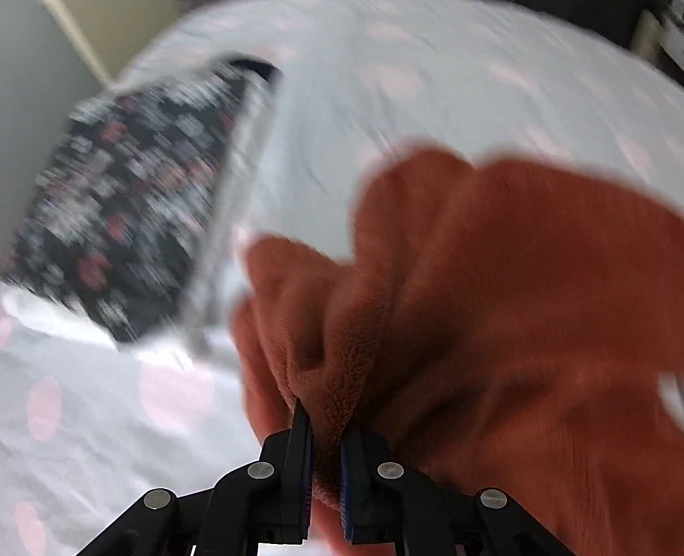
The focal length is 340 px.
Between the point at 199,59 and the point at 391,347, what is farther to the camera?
the point at 199,59

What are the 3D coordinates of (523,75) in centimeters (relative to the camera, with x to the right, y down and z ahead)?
(24.5, -28.1, 34.5)

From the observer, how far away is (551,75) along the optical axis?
1.149 feet

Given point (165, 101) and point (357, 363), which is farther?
point (165, 101)

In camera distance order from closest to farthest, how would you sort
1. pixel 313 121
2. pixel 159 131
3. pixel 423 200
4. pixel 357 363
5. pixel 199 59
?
1. pixel 357 363
2. pixel 423 200
3. pixel 159 131
4. pixel 313 121
5. pixel 199 59

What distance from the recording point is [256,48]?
0.423 m

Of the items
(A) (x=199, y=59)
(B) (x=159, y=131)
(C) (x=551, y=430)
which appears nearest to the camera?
(C) (x=551, y=430)

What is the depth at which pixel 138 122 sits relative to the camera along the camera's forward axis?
254mm

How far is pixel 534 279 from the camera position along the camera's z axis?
16.5cm

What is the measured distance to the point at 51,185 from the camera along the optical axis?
0.234 meters

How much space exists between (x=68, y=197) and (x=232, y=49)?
1.224ft

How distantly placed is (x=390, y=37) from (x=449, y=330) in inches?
17.65

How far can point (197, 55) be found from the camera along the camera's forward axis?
45.0 centimetres

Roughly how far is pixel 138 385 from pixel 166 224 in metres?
0.125

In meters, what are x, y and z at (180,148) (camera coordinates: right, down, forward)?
(-0.126, -0.107, 0.235)

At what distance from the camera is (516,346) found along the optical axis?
153 millimetres

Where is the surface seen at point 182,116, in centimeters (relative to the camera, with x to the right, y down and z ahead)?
(-13.8, -14.8, 25.1)

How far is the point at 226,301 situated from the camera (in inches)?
9.36

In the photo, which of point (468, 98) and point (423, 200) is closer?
point (423, 200)

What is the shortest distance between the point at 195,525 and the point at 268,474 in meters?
0.023

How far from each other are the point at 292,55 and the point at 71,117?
0.298m

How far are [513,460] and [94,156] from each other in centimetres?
40.0

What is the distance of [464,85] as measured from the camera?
33.0 cm
